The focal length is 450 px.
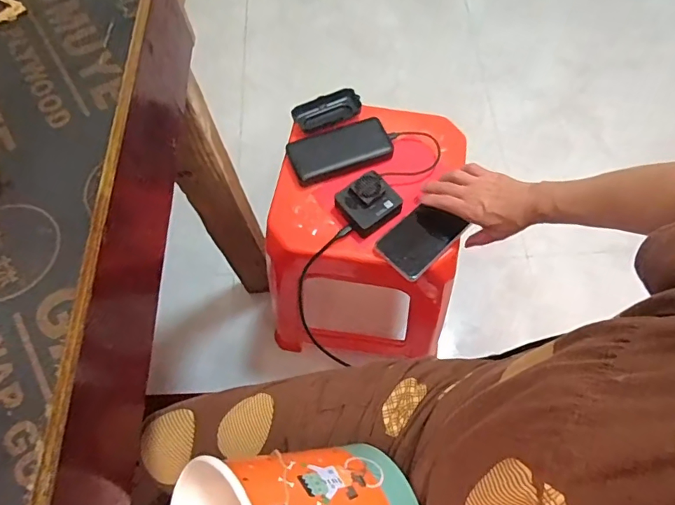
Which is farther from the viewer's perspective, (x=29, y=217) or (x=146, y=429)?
(x=146, y=429)

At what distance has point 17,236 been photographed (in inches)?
11.23

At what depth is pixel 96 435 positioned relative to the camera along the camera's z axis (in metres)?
0.442

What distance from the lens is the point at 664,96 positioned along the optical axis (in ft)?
4.770

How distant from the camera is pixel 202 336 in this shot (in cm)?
100.4

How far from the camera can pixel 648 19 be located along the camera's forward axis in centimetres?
153.7

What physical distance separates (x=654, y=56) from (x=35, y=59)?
6.110 feet

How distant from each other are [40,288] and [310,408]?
253 millimetres

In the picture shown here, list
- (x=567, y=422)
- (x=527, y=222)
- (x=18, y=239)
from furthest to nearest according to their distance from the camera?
1. (x=527, y=222)
2. (x=18, y=239)
3. (x=567, y=422)

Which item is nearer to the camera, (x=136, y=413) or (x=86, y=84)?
(x=86, y=84)

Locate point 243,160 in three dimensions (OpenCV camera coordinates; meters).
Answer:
(-0.258, -0.256, 1.280)

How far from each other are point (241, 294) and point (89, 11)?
77.8 centimetres

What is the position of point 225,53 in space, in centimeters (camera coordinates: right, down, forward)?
(-32.5, -58.4, 135.2)

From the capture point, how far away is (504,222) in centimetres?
57.6

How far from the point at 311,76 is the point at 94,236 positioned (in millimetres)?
1232

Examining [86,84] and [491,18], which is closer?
[86,84]

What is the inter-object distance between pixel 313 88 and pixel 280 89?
10.0 centimetres

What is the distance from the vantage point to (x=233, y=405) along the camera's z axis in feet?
1.534

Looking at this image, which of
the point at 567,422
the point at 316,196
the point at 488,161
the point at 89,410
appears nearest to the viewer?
the point at 567,422

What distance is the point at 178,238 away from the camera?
1190 millimetres

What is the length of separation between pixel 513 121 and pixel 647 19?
0.705m

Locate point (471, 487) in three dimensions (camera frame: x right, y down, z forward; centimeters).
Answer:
(8.4, 14.7, 27.4)

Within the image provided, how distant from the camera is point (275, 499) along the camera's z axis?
0.281 metres
